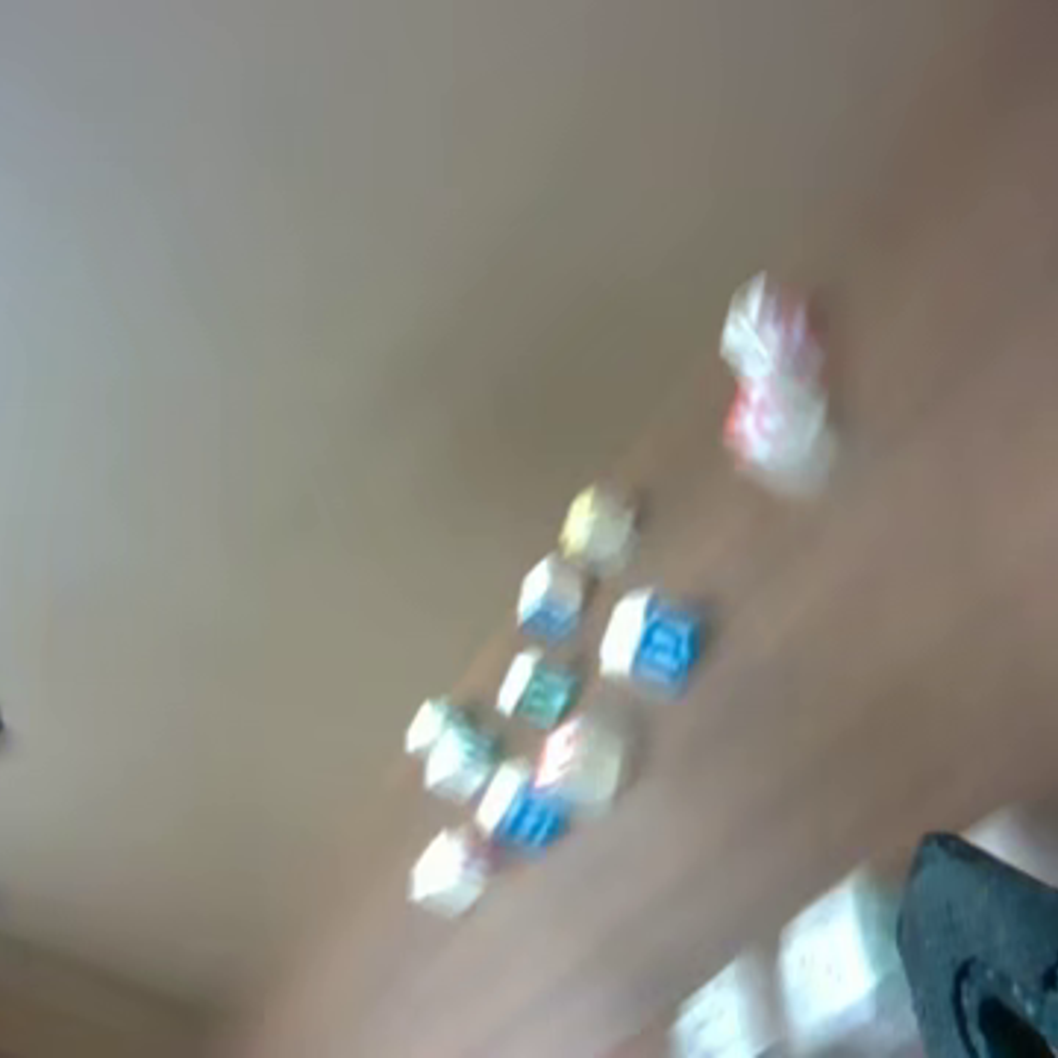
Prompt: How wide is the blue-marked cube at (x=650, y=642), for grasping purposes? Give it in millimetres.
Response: 43 mm.

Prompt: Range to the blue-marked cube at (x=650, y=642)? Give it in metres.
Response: 0.45 m.

